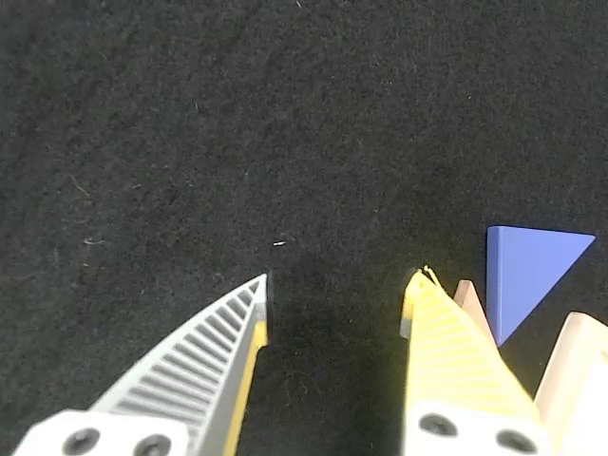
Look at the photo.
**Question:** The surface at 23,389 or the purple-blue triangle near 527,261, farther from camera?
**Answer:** purple-blue triangle near 527,261

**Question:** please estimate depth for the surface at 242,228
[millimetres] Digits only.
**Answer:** 155

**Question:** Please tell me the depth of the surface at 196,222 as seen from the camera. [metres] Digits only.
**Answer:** 0.152

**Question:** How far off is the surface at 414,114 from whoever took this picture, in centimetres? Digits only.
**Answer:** 17.5

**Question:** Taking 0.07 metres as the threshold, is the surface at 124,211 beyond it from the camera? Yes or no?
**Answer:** Yes.

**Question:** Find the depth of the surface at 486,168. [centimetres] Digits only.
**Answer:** 18.0

